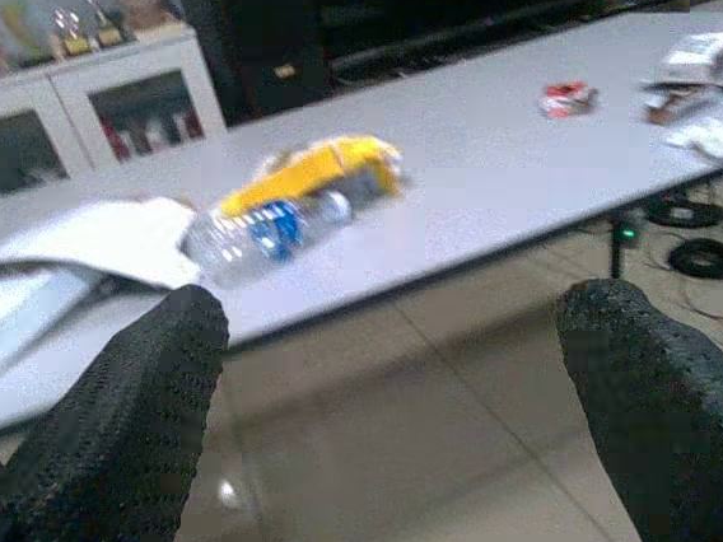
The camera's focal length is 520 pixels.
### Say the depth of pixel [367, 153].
49.7 cm

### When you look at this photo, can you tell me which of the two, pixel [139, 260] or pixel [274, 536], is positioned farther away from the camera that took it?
pixel [274, 536]

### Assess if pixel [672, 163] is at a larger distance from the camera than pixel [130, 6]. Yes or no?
no

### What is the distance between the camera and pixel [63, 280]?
41.6 cm

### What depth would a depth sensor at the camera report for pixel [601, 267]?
148.3 cm

